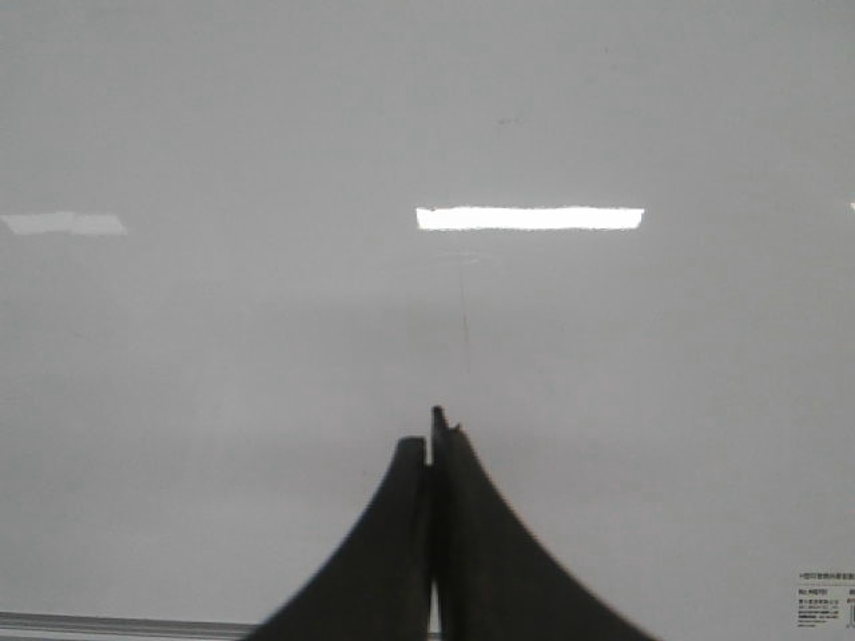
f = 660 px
(1) What's the sideways correction so the jaws line up with the small printed label located at (823,598)? [centimeters] No need to be exact. Leave out the unit. Use signs: + is right.
Solution: 18
(2) Find the left/right offset of the thin grey metal edge strip located at (80,621) relative to the tips of the gripper. [centimeters] No need to be exact. Leave out the unit. Positive means right.
Solution: -18
(3) Find the distance between the small printed label located at (823,598) and the camera. [centimeters] No need to be exact. Leave out the unit.
Solution: 31
(4) The thin grey metal edge strip located at (80,621) — how far ahead of the fingertips along the approach axis? [centimeters] No need to be exact. Leave out the unit.
Solution: 16
